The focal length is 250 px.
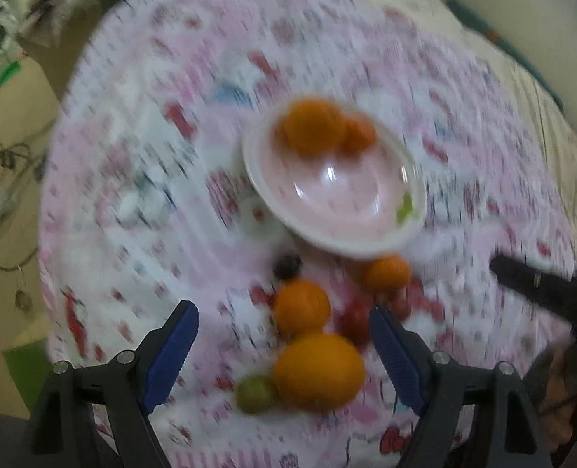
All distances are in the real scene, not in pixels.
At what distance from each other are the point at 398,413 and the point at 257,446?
0.395 feet

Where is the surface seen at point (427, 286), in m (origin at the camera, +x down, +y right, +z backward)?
(0.054, 0.145, -0.233)

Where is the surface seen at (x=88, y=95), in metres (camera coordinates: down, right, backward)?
(-0.180, -0.254, -0.212)

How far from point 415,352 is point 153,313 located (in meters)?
0.164

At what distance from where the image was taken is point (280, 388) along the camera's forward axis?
0.146m

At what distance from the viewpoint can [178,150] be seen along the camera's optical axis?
199mm

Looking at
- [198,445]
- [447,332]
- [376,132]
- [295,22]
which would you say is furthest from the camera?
[295,22]

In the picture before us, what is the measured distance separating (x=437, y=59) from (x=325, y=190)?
20.83 inches

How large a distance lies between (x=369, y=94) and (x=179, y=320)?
36.6cm

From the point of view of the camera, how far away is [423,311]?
0.719 feet

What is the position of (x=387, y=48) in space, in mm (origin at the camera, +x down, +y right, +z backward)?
(-372, 200, -379)

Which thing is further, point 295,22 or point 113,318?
point 295,22

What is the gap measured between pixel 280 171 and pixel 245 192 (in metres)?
0.044

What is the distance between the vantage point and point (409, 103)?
0.334 metres

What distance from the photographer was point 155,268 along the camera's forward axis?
0.168 metres

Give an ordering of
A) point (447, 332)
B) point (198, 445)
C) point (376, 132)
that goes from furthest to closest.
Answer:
point (376, 132)
point (447, 332)
point (198, 445)

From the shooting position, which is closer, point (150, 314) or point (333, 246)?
point (150, 314)

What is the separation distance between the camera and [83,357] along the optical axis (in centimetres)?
13.4

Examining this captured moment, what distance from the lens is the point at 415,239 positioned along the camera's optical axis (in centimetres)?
24.8

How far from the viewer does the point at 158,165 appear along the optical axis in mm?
188

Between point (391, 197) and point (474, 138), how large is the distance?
0.252 meters

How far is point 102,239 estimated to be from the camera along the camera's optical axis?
0.162 m
